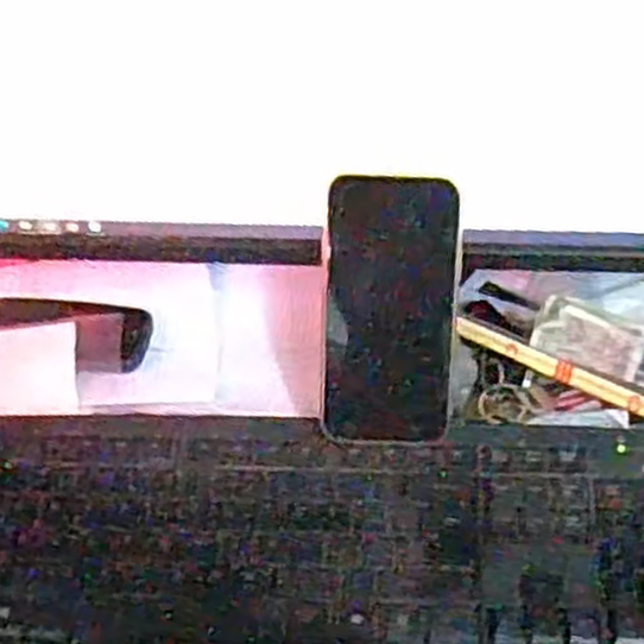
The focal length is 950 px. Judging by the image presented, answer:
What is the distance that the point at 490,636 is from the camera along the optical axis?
0.47 metres

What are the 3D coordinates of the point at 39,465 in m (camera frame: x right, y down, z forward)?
(-0.157, 0.081, 0.534)

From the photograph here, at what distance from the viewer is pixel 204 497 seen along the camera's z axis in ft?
1.71

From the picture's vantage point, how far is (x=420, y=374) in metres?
0.53

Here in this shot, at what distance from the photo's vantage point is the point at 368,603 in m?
0.48

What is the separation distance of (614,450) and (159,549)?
0.856ft

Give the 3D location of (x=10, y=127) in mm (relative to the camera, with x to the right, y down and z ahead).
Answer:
(-169, -103, 541)

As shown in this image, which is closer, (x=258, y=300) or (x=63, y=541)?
(x=63, y=541)

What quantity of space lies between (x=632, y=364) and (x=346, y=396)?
0.545 feet

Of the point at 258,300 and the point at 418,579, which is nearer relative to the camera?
the point at 418,579

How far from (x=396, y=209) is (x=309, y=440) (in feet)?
0.45

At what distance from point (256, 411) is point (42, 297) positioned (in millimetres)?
163

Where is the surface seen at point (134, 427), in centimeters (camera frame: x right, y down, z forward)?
(-10.7, 6.1, 54.6)

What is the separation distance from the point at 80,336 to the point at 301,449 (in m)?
0.16

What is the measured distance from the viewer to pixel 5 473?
531 millimetres

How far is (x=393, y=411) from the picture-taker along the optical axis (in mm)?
529

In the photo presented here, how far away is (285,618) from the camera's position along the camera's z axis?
0.48 m

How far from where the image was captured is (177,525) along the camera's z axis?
20.21 inches

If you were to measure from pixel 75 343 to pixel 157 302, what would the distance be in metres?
0.06

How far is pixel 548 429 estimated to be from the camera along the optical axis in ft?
1.76
